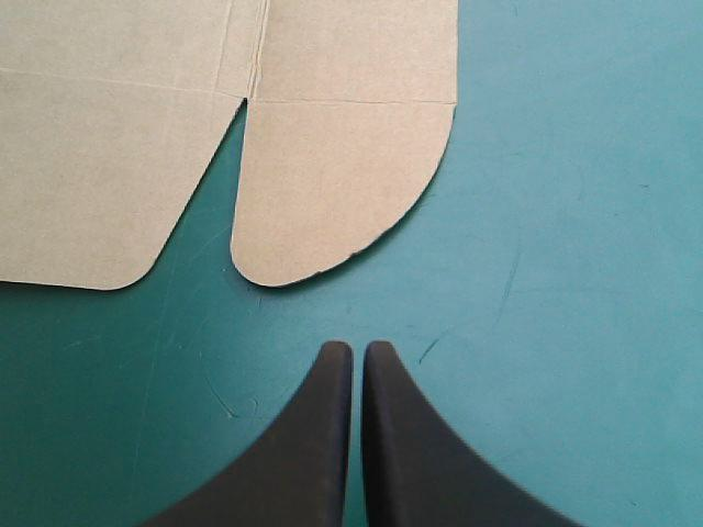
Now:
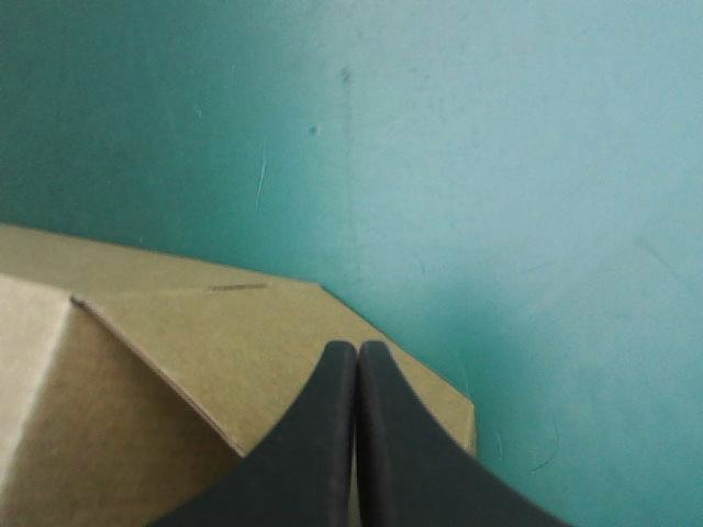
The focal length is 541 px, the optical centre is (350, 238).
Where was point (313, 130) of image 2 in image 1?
out of view
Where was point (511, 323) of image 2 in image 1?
[604, 62]
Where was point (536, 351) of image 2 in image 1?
[630, 90]
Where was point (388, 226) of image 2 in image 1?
out of view
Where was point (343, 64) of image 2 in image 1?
out of view
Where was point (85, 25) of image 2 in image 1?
out of view
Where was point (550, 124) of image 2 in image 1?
out of view
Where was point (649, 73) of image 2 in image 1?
out of view
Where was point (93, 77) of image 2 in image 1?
out of view
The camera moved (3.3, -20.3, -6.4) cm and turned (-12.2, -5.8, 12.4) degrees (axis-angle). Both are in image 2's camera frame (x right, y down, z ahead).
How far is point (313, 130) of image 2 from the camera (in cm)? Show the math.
Match in image 1: out of view, so can't triangulate
Depth by eye ~ 31.9 cm
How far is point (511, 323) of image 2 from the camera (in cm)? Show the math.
Match in image 1: (604, 62)
Lens distortion: small
Corrected for the turn = (604, 62) rotated by (12.2, 5.8, -12.4) degrees = (643, -160)
Parallax in y = -160 - 323 = -483 px
Pixels from centre = -160 - 238 = -398 px
Depth = (focal length * move down - pixels from centre * move ahead) / parallax = (541 * (-20.3) - (-398) * (-6.4)) / (-483) = (-10982.3 - 2547.2) / (-483) = -13529.5 / (-483) = 28.0 cm
